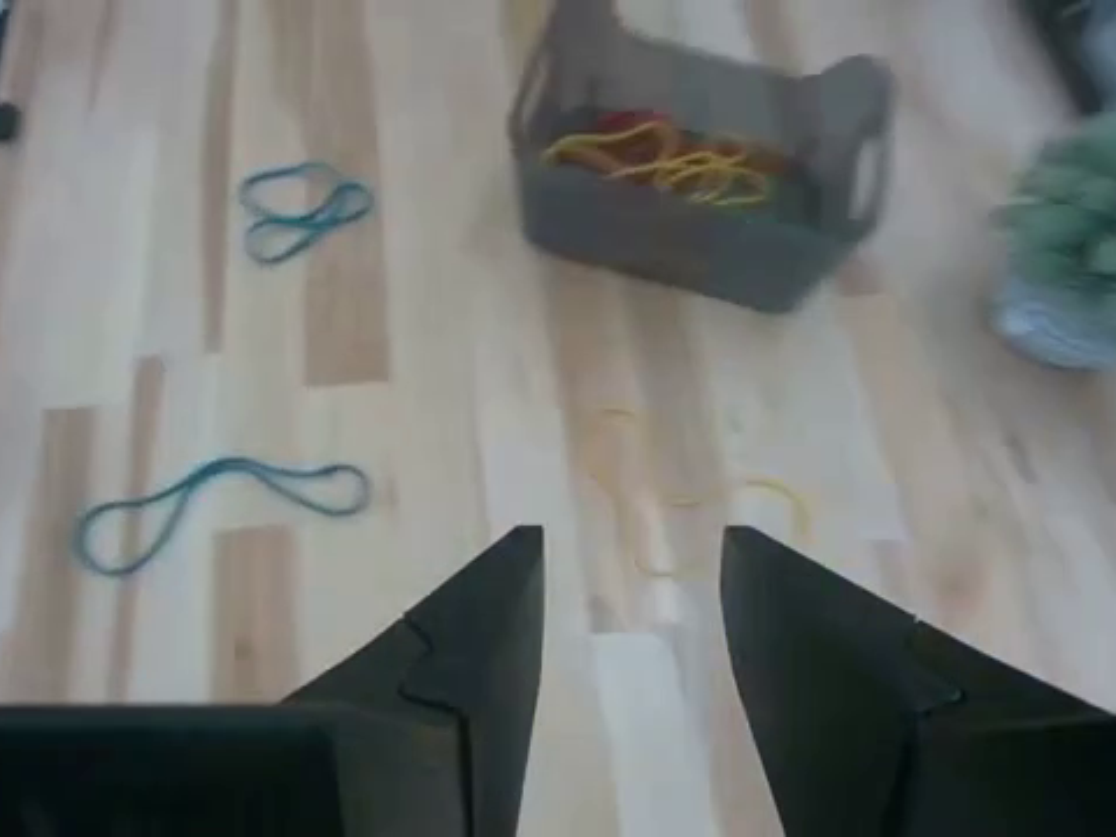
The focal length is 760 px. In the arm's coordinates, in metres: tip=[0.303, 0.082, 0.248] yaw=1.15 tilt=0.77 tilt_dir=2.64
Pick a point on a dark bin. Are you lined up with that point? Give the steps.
Dark bin: at (749, 256)
Spot straight below the gripper: (540, 691)
Gap right in the picture ≈ 0.103 m
Gap up in the picture ≈ 0.214 m
Picture right, in the arm's axes = (cos(yaw), sin(yaw)) = (cos(1.15), sin(1.15)) = (0.408, 0.913)
Picture up, in the arm's axes = (-sin(yaw), cos(yaw)) = (-0.913, 0.408)
Move = gap right × picture right + gap up × picture up = 0.103 × (0.408, 0.913) + 0.214 × (-0.913, 0.408) = (-0.153, 0.181) m
Target = tip + move = (0.303, 0.082) + (-0.153, 0.181) = (0.150, 0.263) m
Distance to move = √((-0.153)² + 0.181²) = 0.237 m
Lined up (within 0.02 m)? 0.237 ≥ 0.02, so no
